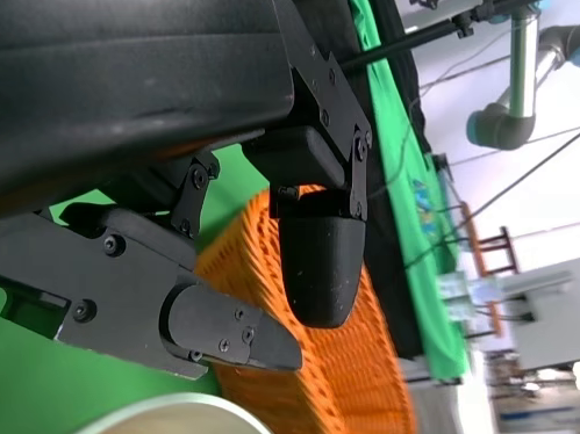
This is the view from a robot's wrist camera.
**Question:** how far is the spot at (336, 267) from the spot at (356, 396) in real life
A rough figure will do. Say it as you would aloud.
**Answer:** Thirty-five centimetres

**Question:** What distance separates the spot at (525, 356) from the camera? A rough figure will do. Say it as you would aloud.
**Answer:** One hundred fifteen centimetres

**Question:** Estimate the distance between the camera and the spot at (413, 368). A rough figure will do. Say it as you would aloud.
**Answer:** Ninety-seven centimetres

